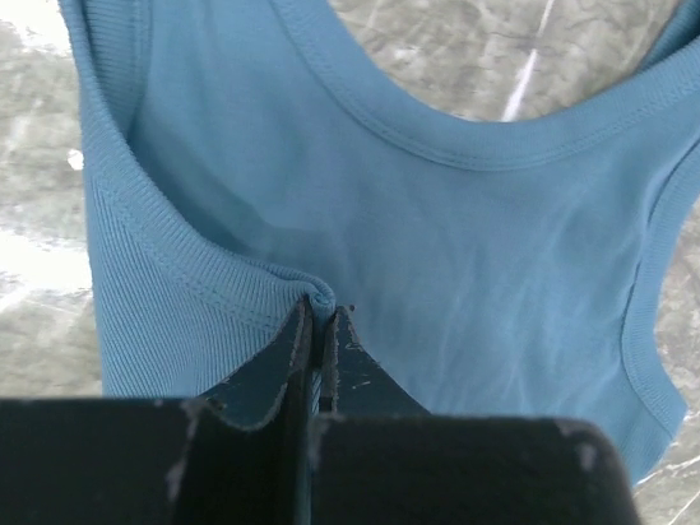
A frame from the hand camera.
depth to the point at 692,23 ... 20.9 cm.
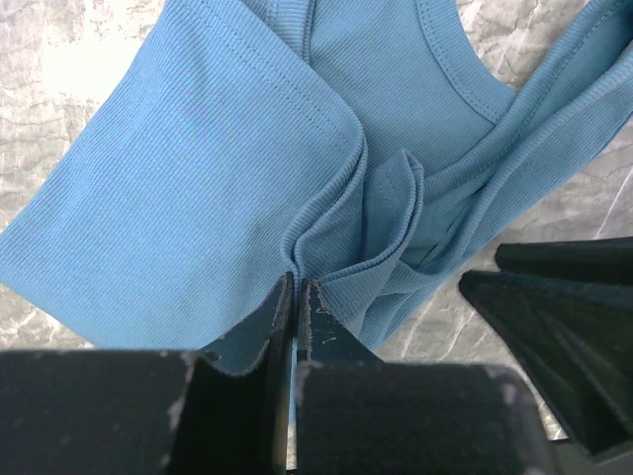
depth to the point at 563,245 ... 16.7 cm.
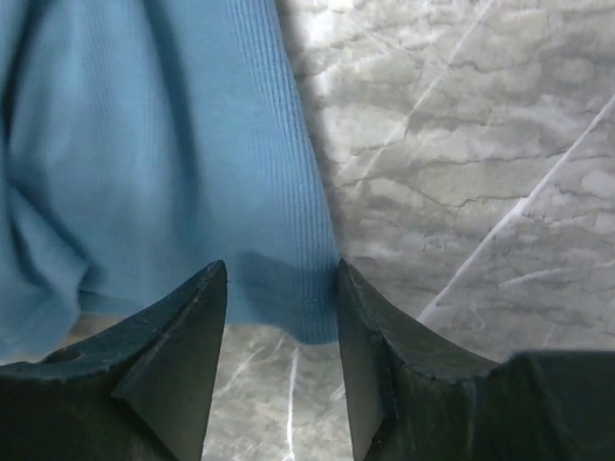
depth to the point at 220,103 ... 13.9 cm.
